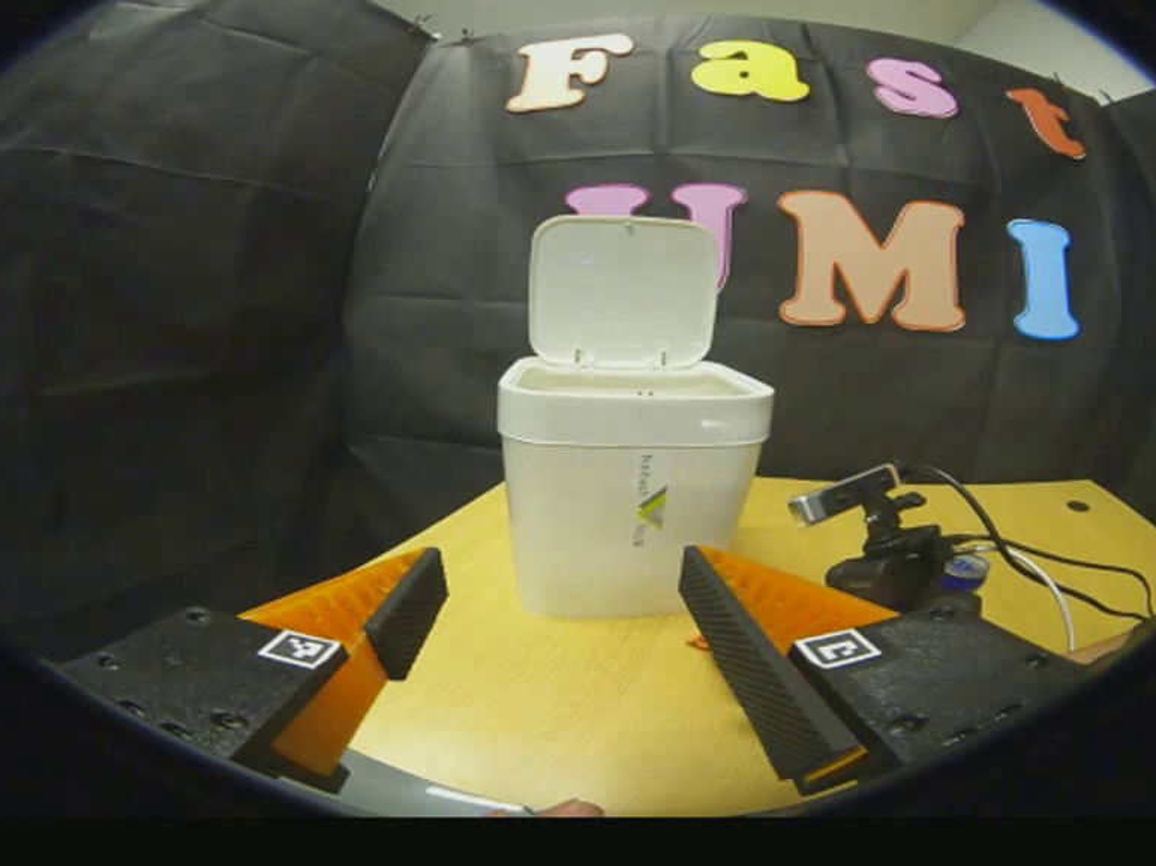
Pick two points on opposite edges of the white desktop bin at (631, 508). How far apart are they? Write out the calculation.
Real span ≈ 20.7 cm
Edges: (495, 414), (771, 422)
Apparent span = sqrt((771 - 495)^2 + (422 - 414)^2) = 276 px
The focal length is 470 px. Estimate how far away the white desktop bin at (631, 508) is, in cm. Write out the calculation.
Depth = focal length * real span / apparent span = 470 * 20.7 / 276 = 35.2 cm
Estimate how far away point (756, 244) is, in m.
0.730
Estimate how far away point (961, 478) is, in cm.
63.8
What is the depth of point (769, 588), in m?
0.107
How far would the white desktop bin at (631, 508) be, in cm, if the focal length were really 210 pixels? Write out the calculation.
Depth = focal length * real span / apparent span = 210 * 20.7 / 276 = 15.8 cm
